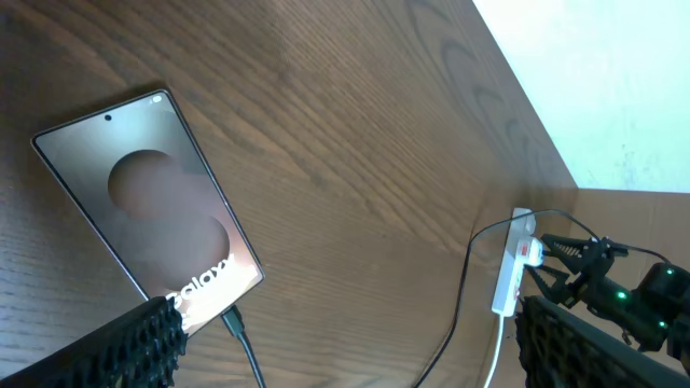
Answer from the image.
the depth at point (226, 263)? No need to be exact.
10 inches
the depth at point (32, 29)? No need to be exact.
7 inches
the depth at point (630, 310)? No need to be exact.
21 inches
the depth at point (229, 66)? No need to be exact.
10 inches
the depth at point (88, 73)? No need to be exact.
8 inches
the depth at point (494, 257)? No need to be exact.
25 inches
